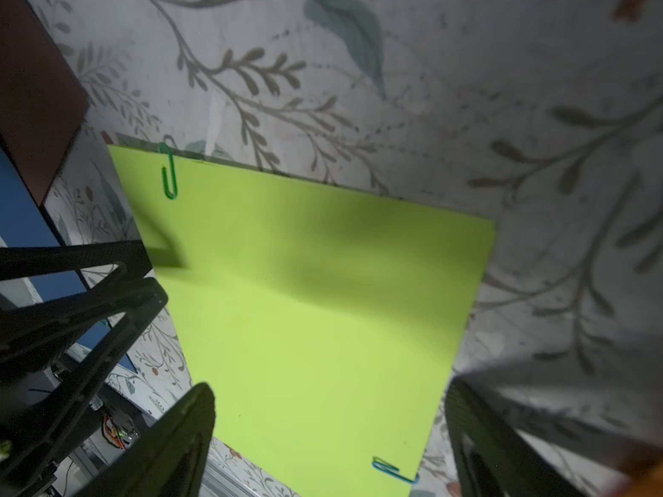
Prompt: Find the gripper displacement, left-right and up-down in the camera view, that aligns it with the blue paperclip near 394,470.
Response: 27 millimeters right / 58 millimeters down

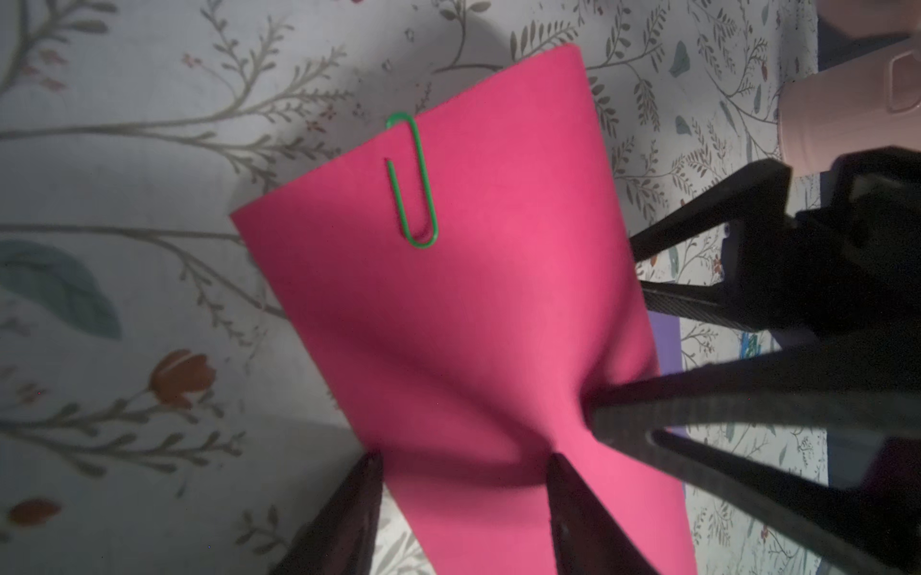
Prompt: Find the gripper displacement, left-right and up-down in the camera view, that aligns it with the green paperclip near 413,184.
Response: 12 millimeters left / 73 millimeters up

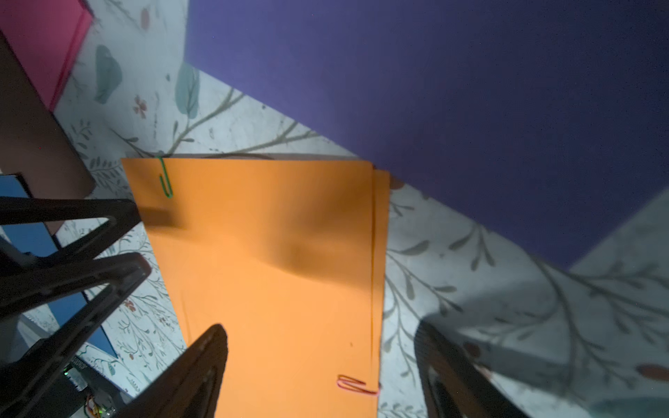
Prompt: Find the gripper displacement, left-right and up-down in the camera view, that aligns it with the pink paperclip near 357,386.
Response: 16 millimeters right / 43 millimeters down

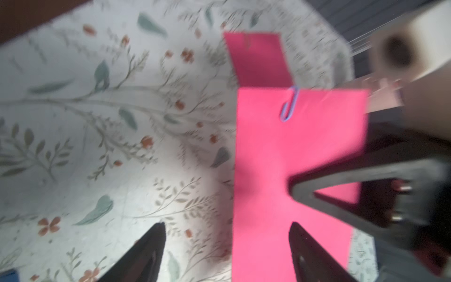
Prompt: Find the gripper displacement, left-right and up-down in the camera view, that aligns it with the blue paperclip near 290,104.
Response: 43 millimeters right / 60 millimeters up

